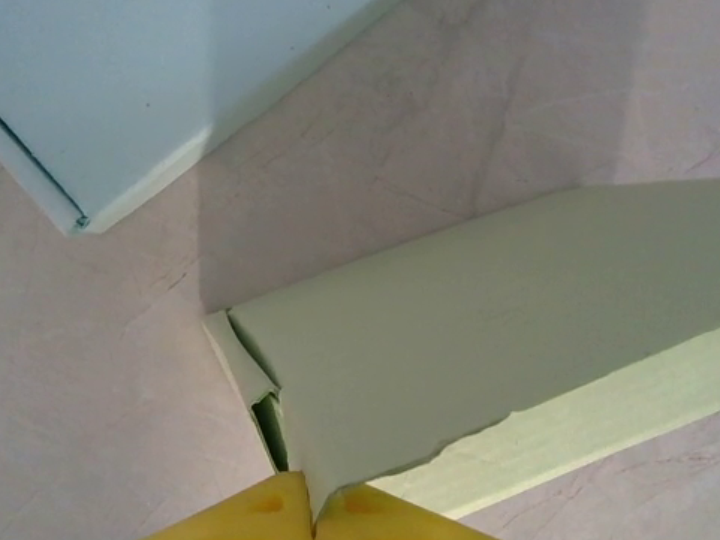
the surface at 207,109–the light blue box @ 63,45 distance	0.040 m
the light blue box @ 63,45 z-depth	0.147 m
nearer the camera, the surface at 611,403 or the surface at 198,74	the surface at 611,403
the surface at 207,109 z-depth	0.160 m
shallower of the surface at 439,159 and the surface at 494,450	the surface at 494,450
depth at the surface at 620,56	0.247 m
